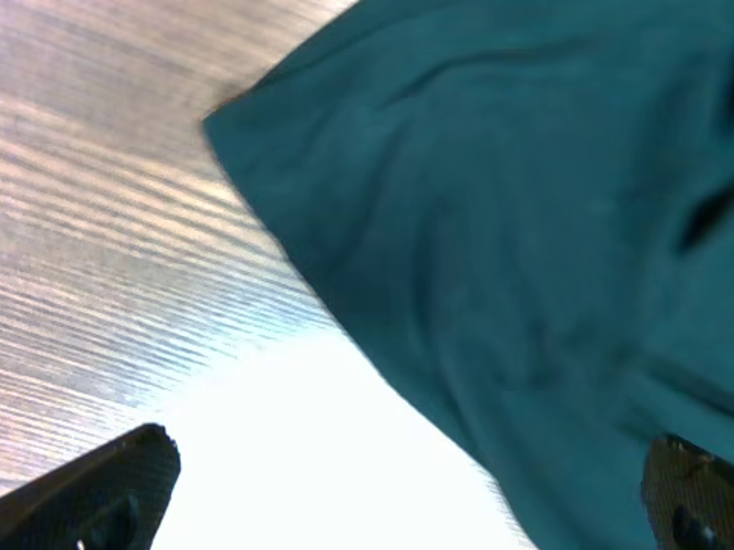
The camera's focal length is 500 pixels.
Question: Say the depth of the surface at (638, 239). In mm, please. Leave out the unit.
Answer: 226

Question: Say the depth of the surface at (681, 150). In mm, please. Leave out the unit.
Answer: 215

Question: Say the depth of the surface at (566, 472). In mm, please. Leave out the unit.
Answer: 258

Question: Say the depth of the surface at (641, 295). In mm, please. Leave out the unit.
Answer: 233

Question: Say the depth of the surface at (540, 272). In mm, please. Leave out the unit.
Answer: 228

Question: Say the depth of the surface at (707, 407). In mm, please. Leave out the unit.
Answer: 250

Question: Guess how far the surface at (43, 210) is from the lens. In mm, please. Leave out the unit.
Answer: 214

